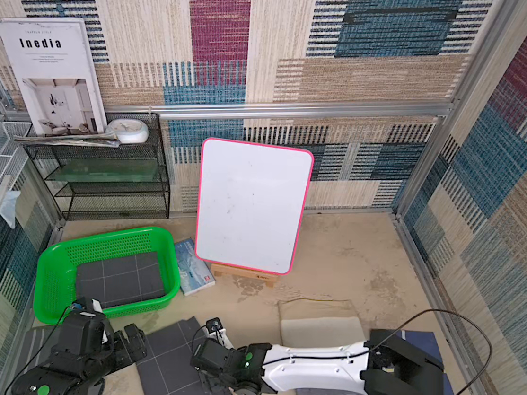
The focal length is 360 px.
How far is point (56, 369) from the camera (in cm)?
53.0
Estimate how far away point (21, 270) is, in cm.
104.8
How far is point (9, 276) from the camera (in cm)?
98.3
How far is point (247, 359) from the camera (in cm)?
63.4
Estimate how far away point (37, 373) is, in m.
0.50
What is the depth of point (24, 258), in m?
1.07
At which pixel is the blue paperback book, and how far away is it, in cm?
(197, 276), 104.6 cm
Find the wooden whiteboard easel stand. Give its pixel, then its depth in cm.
(270, 279), 99.9 cm
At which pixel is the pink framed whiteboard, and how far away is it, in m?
(235, 209), 0.956 m
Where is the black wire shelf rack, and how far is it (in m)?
(128, 179), 0.953 m
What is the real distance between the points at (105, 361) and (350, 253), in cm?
81.8
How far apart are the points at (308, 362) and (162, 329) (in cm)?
49.4
